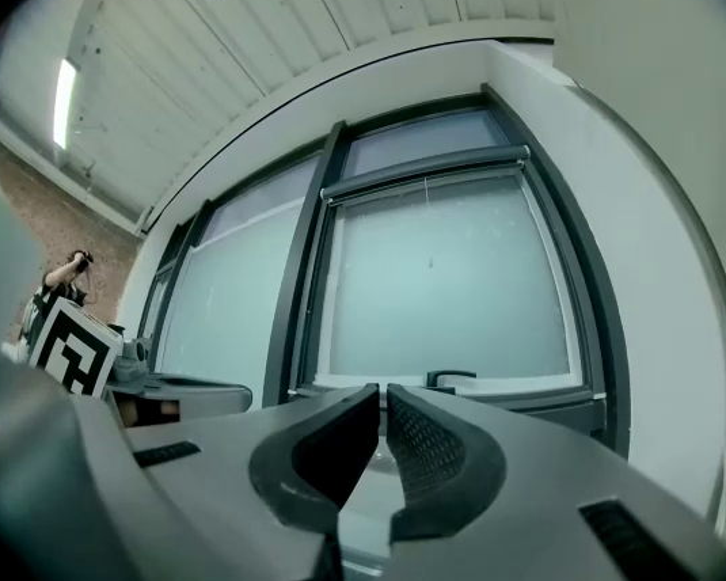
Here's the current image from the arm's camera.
Does the gap between the lens and the surface at <236, 235> exceed 0.55 m?
[A] No
[B] Yes
B
Roughly how far is the surface at <304, 152> from the surface at <567, 258> in the actual scene?
[A] 0.843 m
[B] 1.684 m
B
Can you tell how far the surface at <304, 152> is from the camera?
[A] 0.335 m
[B] 0.673 m
[C] 1.355 m
C
what depth is the surface at <520, 401> at
[A] 0.733 m
[B] 0.348 m
B
Is the surface at <341, 353> less than 0.4 m away from where the picture was taken?
[A] No
[B] Yes
A
What is the distance between the camera and the surface at <555, 413>?
[A] 0.181 m
[B] 0.299 m
[C] 0.110 m
[D] 0.494 m
B
How much more depth does the surface at <372, 220> have than the surface at <567, 258>?
[A] 0.757 m
[B] 1.322 m
[C] 0.249 m
[D] 0.434 m
D
